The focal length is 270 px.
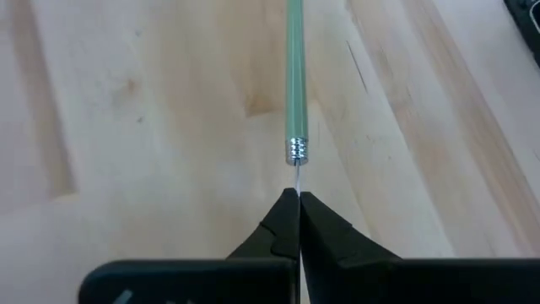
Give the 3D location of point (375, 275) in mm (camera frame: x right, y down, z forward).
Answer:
(16, 19, 42)

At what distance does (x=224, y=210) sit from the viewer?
0.447 feet

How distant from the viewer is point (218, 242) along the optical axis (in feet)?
0.434

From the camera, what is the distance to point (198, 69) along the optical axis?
0.150 m

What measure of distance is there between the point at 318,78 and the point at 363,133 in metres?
0.043

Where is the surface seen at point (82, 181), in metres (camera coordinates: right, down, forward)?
(-0.088, 0.013, 0.126)

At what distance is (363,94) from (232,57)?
8.3 cm

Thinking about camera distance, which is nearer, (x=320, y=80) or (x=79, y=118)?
(x=79, y=118)

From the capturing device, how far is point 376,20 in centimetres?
18.5

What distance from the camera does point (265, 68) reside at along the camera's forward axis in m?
0.159

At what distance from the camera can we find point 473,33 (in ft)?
0.666

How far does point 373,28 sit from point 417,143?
0.082 meters

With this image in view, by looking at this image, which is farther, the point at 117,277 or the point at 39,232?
the point at 39,232

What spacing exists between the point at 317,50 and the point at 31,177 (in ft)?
0.536

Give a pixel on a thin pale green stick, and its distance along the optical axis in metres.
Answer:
[295, 77], 0.119 metres

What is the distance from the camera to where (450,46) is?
0.639 ft

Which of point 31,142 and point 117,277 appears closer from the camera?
point 117,277

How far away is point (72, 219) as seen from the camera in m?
0.121

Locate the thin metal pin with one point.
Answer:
[298, 180]
